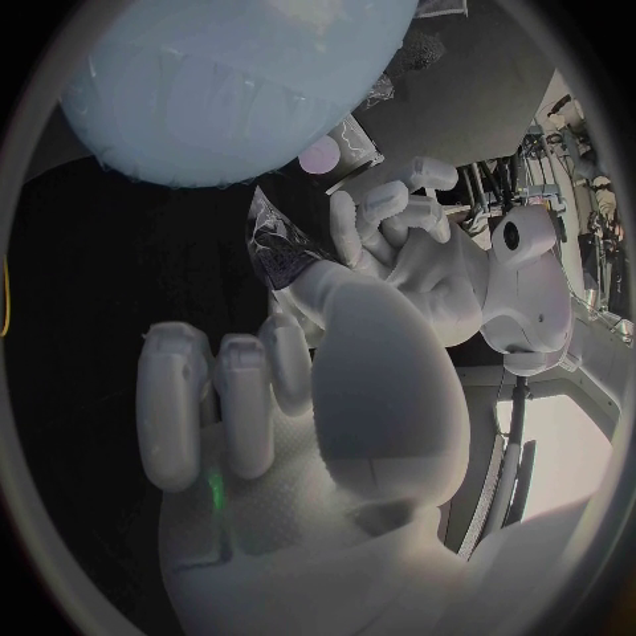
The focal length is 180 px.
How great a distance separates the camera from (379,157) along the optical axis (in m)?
0.313

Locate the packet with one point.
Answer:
[284,256]

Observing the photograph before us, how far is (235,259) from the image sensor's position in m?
0.624

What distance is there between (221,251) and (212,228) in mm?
76

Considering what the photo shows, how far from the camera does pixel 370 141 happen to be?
26.4cm

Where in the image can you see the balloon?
(225, 80)

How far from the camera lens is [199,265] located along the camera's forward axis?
516 mm

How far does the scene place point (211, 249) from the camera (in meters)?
0.549

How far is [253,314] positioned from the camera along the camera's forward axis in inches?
26.59

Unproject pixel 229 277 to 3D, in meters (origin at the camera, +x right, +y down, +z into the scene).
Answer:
(-0.306, -0.115, 0.604)

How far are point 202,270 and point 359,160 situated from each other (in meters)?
0.534

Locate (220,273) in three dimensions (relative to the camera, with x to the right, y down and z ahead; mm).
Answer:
(-330, -123, 576)

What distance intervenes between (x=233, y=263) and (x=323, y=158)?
18.18 inches

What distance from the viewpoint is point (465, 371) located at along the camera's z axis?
212.5 cm

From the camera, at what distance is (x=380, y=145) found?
30.4 centimetres
